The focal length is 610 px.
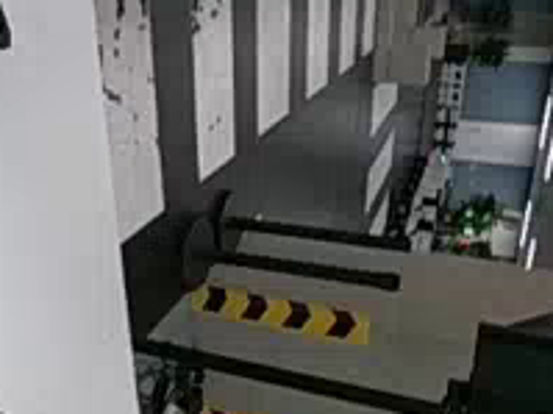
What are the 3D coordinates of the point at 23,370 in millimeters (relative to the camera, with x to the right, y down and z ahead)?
(-221, 144, 507)

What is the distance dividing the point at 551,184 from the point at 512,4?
5163 millimetres

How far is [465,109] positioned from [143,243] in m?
14.536

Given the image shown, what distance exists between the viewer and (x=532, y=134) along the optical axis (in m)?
15.119

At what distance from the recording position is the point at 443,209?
37.523ft

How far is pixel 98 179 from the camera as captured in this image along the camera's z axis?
1.900 ft

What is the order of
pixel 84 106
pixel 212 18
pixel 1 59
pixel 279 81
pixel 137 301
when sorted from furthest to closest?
pixel 279 81 → pixel 212 18 → pixel 137 301 → pixel 84 106 → pixel 1 59

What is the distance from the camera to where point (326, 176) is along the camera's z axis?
5.011 m

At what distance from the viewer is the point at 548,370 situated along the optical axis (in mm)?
1565

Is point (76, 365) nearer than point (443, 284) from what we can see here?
Yes

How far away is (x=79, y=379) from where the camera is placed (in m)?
0.588

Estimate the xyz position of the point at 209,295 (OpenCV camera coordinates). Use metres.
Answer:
(-0.303, 0.400, 2.677)

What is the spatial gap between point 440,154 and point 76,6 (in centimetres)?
1411.1

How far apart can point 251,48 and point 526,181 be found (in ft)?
45.206

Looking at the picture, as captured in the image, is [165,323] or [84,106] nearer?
[84,106]

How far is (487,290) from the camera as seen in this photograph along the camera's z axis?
2783 mm

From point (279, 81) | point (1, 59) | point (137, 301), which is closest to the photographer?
point (1, 59)

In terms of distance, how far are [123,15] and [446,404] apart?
59.15 inches

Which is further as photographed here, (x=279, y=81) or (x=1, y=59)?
(x=279, y=81)

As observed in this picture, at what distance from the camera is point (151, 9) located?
6.805 ft

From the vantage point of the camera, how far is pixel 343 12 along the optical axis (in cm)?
477.4

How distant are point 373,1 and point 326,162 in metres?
1.997

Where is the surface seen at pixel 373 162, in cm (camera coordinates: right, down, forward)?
(113.2, -52.0, 726.0)
